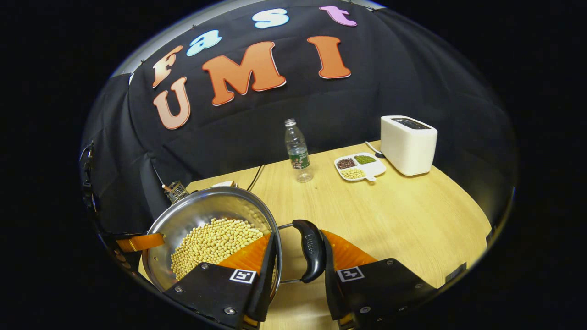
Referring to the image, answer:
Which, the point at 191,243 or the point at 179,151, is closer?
the point at 191,243

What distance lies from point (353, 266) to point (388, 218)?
0.860ft

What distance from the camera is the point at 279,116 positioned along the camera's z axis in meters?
0.617

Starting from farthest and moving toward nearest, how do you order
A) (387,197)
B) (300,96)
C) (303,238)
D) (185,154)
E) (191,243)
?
(185,154), (300,96), (387,197), (191,243), (303,238)

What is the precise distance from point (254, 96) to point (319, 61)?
34.5cm

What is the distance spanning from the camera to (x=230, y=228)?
19.0cm

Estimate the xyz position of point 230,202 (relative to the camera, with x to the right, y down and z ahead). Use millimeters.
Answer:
(-95, 57, 197)

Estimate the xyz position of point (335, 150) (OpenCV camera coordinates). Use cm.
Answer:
(18.0, -8.9, 62.2)

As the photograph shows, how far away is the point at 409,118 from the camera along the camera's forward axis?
386mm

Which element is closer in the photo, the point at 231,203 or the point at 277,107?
the point at 231,203

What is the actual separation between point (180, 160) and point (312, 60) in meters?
0.924

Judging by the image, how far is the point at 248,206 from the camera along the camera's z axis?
17.8 centimetres

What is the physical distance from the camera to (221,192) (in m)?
0.199

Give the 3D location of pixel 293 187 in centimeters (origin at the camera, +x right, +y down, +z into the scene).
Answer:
(-0.3, 6.9, 46.6)

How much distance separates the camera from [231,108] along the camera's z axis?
57.2 centimetres

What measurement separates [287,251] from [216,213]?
161 mm

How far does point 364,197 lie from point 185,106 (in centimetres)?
86.3

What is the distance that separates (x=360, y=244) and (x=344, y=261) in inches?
8.12

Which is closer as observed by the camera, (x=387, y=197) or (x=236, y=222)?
(x=236, y=222)

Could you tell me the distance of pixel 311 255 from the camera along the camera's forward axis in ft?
0.288

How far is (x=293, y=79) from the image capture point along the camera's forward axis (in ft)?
1.726

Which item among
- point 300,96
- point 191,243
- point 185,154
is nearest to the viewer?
point 191,243

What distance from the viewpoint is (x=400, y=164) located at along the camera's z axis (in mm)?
347
